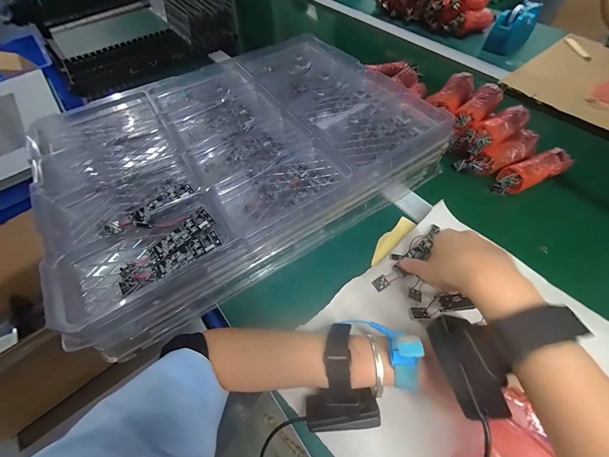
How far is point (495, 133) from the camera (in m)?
0.415
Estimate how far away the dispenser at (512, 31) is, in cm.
66.3
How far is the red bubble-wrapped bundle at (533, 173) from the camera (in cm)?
42.2
